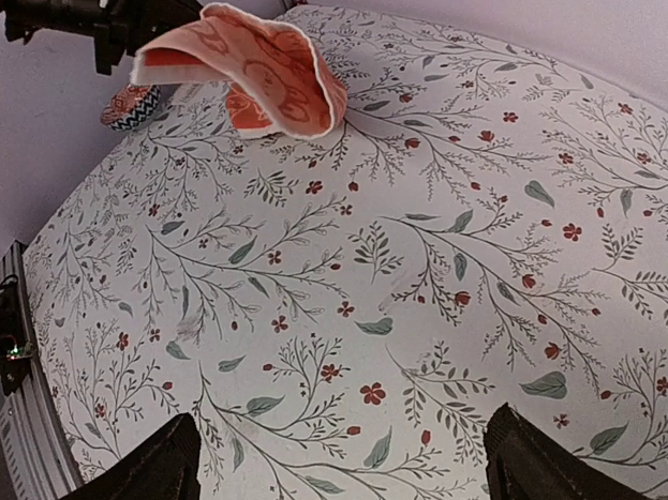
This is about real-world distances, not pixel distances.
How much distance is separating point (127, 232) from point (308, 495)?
356 mm

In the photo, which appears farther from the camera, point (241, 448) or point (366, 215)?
point (366, 215)

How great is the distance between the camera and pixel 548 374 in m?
0.209

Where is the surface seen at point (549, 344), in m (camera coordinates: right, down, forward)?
(0.149, 0.066, 0.218)

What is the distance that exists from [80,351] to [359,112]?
1.354ft

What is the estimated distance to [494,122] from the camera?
326mm

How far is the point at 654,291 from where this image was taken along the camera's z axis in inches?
8.07

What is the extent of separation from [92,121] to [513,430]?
0.703 m

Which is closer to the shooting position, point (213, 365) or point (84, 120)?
point (213, 365)

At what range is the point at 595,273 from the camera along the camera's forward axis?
229mm

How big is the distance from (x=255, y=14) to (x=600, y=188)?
68.8cm

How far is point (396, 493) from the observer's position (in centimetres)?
20.0

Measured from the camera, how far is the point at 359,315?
10.64 inches

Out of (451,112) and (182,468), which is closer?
(182,468)

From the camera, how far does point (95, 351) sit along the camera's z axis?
1.068 feet

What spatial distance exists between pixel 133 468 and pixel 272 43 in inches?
12.14

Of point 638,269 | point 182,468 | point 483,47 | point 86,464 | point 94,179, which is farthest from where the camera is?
point 94,179

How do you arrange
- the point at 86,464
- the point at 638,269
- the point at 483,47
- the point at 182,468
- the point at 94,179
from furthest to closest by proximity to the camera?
the point at 94,179 > the point at 483,47 > the point at 86,464 > the point at 638,269 > the point at 182,468

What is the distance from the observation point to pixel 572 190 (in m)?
0.267

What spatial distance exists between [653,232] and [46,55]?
2.650 ft

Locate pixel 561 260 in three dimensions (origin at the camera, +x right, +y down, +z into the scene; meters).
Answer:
(0.174, 0.008, 0.243)

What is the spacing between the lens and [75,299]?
14.72 inches

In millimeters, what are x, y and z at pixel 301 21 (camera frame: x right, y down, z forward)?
(-57, -401, 556)
